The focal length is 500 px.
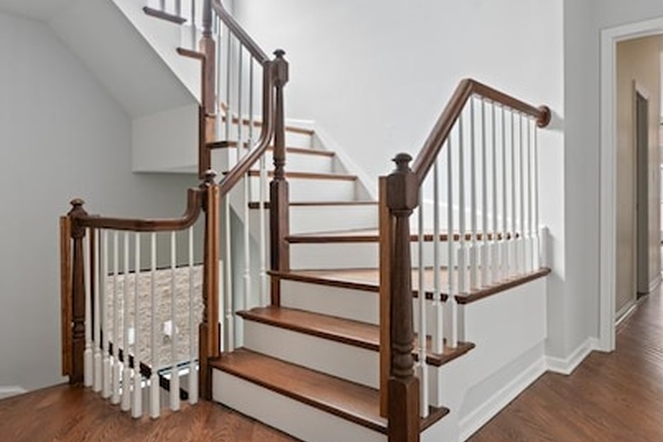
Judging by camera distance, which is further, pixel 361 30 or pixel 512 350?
pixel 361 30

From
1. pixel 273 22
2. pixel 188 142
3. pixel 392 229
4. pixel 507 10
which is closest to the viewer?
pixel 392 229

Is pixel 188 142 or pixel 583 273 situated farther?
pixel 188 142

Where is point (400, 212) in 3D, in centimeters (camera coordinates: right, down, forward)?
(23, -3, 167)

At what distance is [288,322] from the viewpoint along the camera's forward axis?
2381 mm

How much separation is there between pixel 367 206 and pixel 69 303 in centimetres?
196

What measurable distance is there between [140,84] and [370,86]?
67.5 inches

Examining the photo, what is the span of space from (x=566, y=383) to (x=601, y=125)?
1.59 metres

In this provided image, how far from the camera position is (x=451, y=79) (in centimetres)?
322

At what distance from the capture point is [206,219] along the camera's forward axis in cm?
240

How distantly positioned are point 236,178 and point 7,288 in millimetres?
2250

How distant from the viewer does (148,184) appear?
4.37 metres

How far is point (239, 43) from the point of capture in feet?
11.1

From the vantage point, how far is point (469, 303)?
6.67ft

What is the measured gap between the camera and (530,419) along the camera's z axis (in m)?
2.18

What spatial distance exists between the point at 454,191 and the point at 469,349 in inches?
58.2

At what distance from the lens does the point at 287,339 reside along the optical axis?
2398mm

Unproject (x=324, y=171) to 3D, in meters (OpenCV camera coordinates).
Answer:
(-0.05, -0.40, 3.95)

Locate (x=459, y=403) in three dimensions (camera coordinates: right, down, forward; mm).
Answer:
(504, 717, 1970)

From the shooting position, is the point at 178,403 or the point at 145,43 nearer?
the point at 178,403

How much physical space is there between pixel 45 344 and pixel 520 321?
3406 millimetres

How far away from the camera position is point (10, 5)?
3.39 metres

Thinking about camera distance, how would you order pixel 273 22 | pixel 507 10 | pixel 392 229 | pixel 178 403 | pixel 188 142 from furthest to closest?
pixel 273 22 > pixel 188 142 > pixel 507 10 > pixel 178 403 > pixel 392 229
